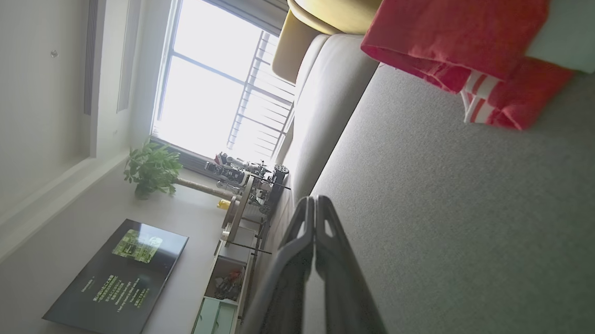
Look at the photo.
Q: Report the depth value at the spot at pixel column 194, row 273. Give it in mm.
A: 2895 mm.
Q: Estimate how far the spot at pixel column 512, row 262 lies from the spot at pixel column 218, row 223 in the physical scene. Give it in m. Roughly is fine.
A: 3.80 m.
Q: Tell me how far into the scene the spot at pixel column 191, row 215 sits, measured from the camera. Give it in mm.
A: 3588 mm.
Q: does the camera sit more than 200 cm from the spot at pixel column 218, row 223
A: Yep.
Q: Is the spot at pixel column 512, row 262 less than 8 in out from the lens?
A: Yep.
